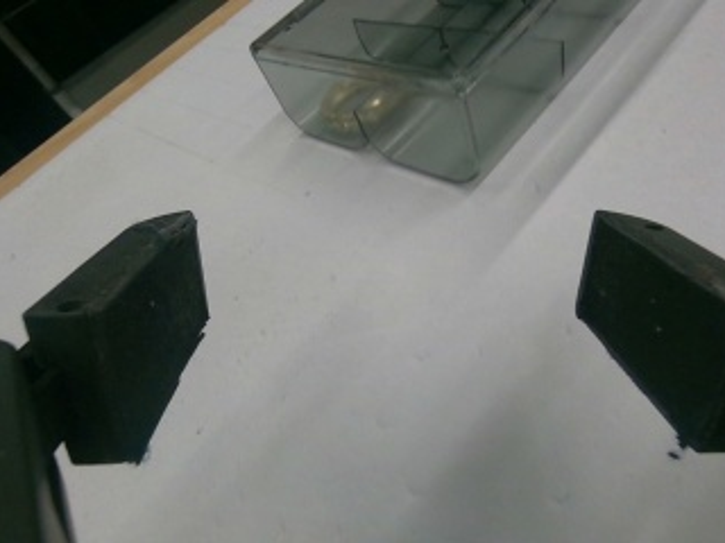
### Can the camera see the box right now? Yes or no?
yes

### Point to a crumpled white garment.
This photo doesn't show any crumpled white garment.

